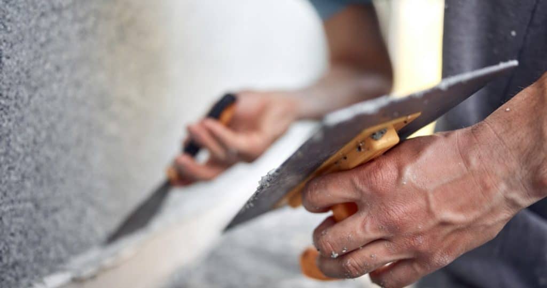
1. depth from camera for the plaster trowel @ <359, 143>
approx. 500mm
